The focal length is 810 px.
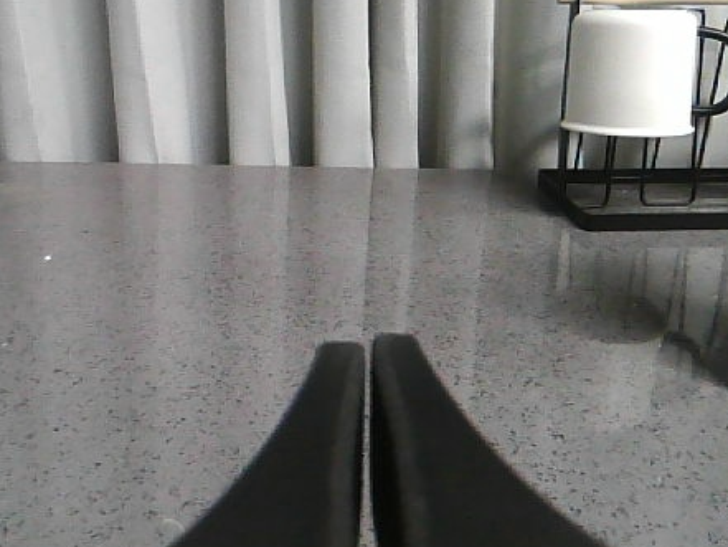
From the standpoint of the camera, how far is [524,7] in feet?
2.487

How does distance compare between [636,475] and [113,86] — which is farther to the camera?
[113,86]

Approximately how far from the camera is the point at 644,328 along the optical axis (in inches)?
18.21

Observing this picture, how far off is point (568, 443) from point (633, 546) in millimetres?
62

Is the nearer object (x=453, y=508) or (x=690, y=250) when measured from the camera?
(x=453, y=508)

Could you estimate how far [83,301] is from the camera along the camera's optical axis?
48.4cm

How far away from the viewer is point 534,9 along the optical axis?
75.4 cm

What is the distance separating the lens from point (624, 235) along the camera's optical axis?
2.002 feet

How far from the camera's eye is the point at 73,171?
0.749 metres

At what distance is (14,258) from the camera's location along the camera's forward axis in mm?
547

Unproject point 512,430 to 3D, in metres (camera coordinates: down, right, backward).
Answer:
(0.068, 0.065, -0.364)

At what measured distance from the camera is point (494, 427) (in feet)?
1.201

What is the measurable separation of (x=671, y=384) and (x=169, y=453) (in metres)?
0.239

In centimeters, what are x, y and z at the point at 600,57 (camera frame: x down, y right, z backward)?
(-15.6, 17.1, -57.1)

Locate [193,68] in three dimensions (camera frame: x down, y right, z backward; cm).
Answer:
(-19.5, -16.2, -76.3)

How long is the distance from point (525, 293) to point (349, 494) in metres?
0.438

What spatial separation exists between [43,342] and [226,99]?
1.288ft

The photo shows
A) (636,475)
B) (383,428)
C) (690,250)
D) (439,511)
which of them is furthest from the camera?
(690,250)

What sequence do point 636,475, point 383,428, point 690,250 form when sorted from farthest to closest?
1. point 690,250
2. point 636,475
3. point 383,428

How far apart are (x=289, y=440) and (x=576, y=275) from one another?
0.472m

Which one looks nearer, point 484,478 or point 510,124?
point 484,478

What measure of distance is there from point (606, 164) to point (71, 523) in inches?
20.33

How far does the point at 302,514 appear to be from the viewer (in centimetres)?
7.4
